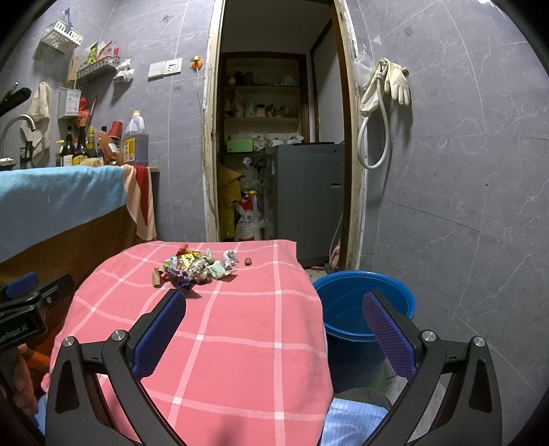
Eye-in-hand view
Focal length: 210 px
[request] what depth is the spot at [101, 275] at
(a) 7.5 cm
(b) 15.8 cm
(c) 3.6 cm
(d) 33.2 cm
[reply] d
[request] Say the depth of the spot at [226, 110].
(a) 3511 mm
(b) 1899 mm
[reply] b
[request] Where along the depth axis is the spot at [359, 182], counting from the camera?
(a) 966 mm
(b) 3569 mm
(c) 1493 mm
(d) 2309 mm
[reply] a
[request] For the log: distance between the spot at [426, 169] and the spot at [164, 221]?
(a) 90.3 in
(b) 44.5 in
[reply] b
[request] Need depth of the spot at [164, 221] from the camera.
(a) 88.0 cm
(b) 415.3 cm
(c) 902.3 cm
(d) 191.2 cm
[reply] a
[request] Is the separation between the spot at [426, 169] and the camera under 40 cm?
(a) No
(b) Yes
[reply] a
